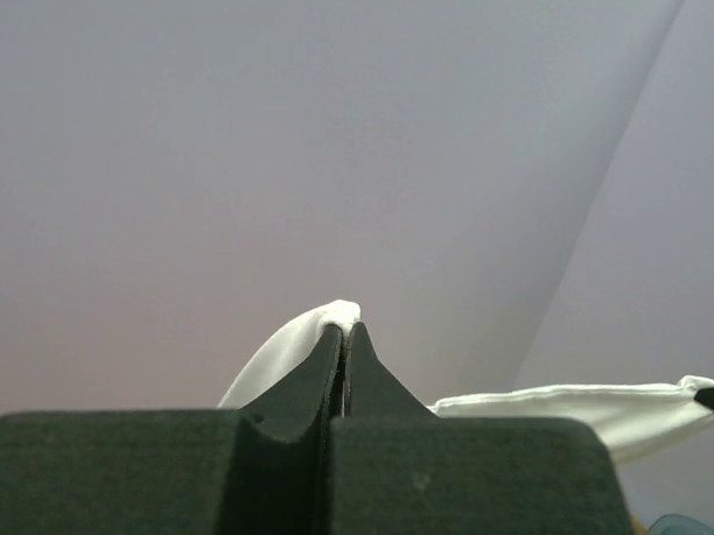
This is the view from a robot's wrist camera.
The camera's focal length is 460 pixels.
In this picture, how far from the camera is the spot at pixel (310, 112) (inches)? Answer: It's about 21.5 in away.
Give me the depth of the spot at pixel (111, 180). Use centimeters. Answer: Roughly 47.8 cm.
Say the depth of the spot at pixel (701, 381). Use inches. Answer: 18.5 in.
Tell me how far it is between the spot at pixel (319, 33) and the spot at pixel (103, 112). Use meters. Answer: Around 0.239 m, point to point.
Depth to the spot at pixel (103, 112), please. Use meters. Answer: 0.445 m or so.
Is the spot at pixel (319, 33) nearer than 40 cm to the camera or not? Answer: no
